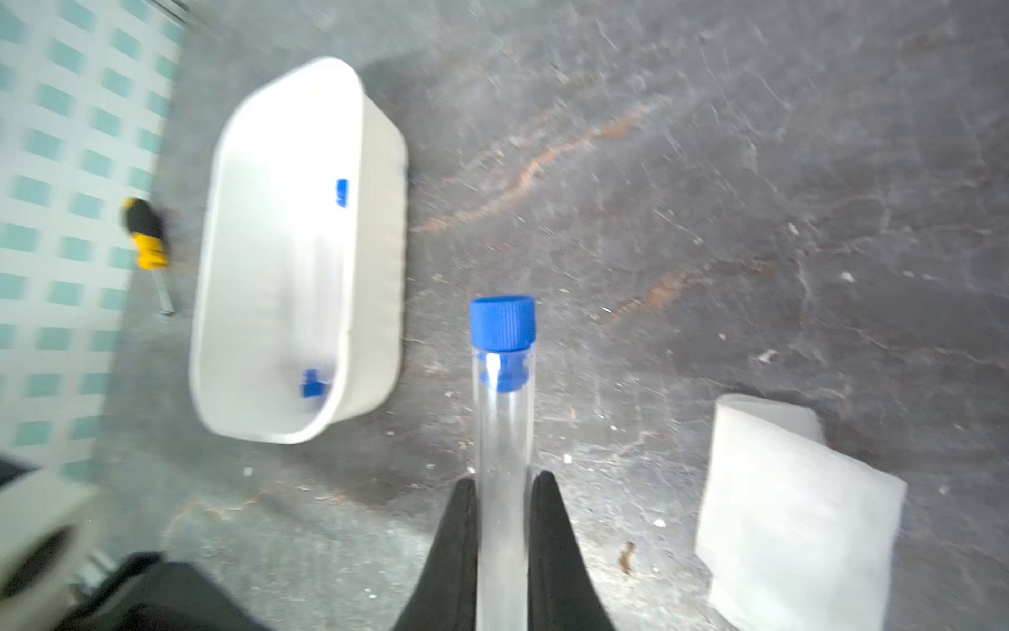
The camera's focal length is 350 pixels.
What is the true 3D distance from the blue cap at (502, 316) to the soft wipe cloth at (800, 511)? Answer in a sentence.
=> The estimated distance from the soft wipe cloth at (800, 511) to the blue cap at (502, 316) is 17.7 centimetres.
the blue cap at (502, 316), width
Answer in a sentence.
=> To fit around the blue cap at (502, 316), the fingers should spread 1.6 centimetres.
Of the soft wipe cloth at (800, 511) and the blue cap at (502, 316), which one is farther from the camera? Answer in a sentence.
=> Of the two, the blue cap at (502, 316) and the soft wipe cloth at (800, 511), the farther is the soft wipe cloth.
